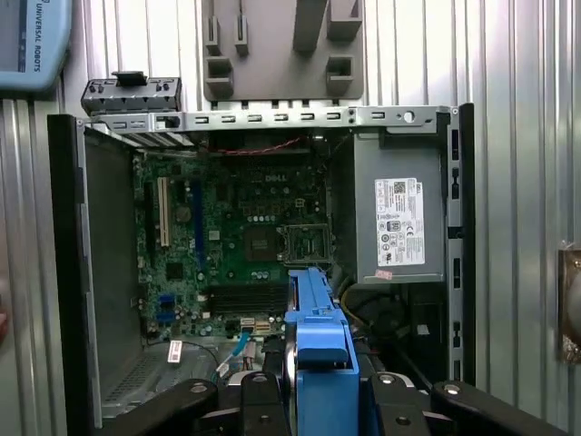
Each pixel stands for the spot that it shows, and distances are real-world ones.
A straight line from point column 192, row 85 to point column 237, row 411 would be 445 mm long.
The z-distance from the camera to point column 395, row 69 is 471 mm.
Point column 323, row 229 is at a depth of 445 mm.
